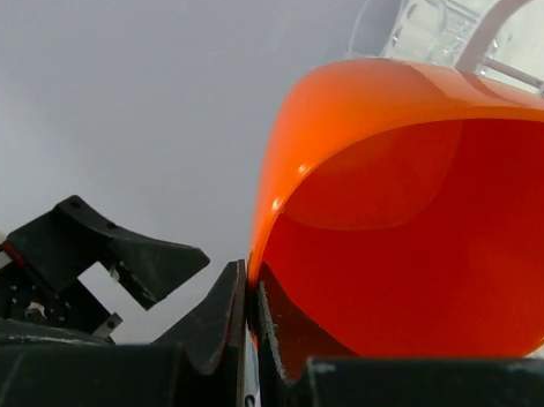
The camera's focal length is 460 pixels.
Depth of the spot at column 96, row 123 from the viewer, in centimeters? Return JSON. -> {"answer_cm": 58.8}
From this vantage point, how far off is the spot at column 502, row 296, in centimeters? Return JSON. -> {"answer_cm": 17.0}
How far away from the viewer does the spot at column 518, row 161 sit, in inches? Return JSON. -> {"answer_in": 6.5}
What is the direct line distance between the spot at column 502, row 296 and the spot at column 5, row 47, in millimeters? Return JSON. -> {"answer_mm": 582}
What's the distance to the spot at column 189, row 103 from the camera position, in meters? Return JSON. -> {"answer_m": 0.588}
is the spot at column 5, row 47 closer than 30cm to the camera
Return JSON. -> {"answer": false}
